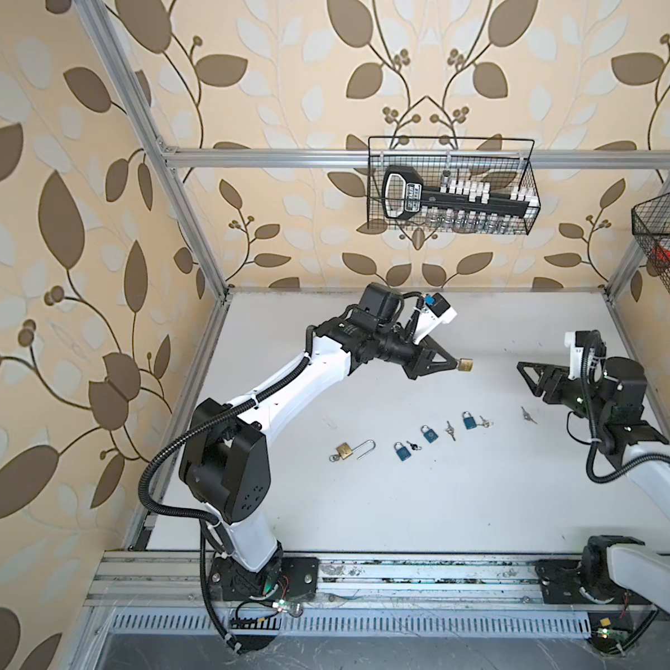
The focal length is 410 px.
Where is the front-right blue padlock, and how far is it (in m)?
(468, 422), 0.951 m
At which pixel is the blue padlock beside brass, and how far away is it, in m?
(403, 454), 0.904 m
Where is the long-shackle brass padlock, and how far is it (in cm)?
(344, 451), 90.6 cm
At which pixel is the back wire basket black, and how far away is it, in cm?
(465, 185), 83.1 cm
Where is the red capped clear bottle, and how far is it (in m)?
(666, 249), 0.893 m
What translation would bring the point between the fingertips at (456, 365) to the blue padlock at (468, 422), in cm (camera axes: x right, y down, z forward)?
5.7, 14.7, 18.6
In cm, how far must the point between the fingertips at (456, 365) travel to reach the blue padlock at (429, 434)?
24.0
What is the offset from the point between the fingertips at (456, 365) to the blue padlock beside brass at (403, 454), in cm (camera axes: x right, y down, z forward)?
-9.5, 20.6, 13.9
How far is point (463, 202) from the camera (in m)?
0.84
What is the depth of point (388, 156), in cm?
92.3
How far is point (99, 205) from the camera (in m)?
0.78
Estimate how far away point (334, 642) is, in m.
0.70
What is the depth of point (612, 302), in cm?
126.9
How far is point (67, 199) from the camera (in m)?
0.70
